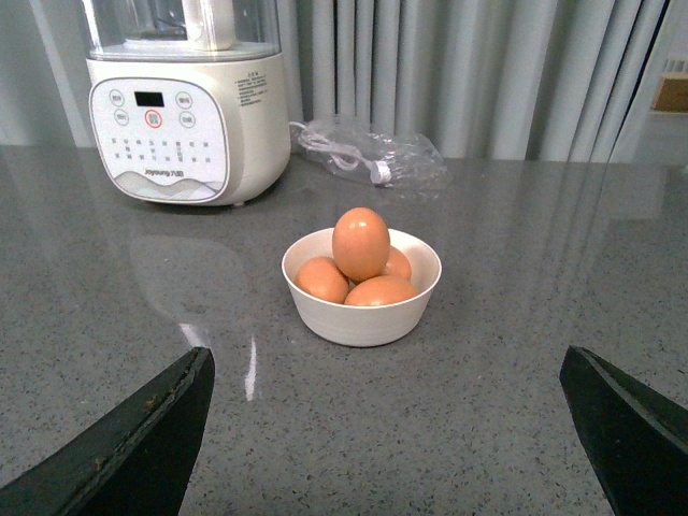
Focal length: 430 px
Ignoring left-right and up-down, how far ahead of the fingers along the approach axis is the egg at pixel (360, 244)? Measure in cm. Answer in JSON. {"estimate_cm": 19.2}
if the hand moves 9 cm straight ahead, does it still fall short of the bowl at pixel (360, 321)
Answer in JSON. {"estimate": true}
